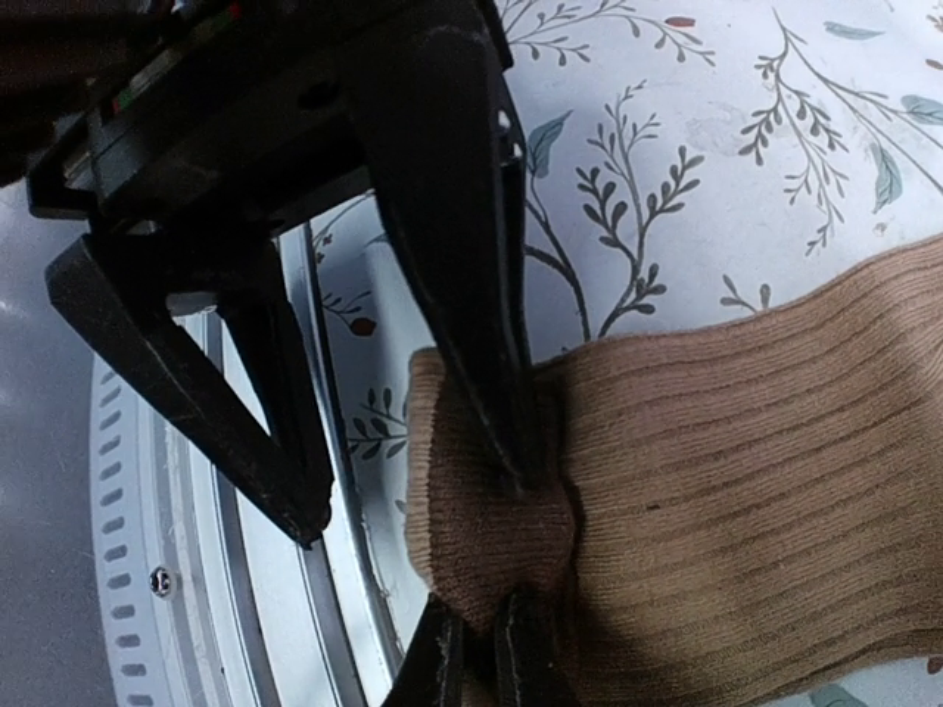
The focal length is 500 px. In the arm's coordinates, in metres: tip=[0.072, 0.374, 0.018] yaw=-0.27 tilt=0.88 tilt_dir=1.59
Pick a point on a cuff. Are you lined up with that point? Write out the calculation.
Cuff: pixel (737, 472)
Going straight down, the gripper lands at: (480, 607)
Gap right in the picture ≈ 0.053 m
Gap up in the picture ≈ 0.023 m
Picture right, in the arm's axes = (cos(yaw), sin(yaw)) = (cos(-0.27), sin(-0.27)) = (0.964, -0.267)
Picture up, in the arm's axes = (-sin(yaw), cos(yaw)) = (0.267, 0.964)
Move = gap right × picture right + gap up × picture up = 0.053 × (0.964, -0.267) + 0.023 × (0.267, 0.964) = (0.057, 0.008) m
Goal = tip + move = (0.072, 0.374) + (0.057, 0.008) = (0.129, 0.382) m
Distance to move = √(0.057² + 0.008²) = 0.058 m
Lined up (within 0.02 m)? 0.058 ≥ 0.02, so no
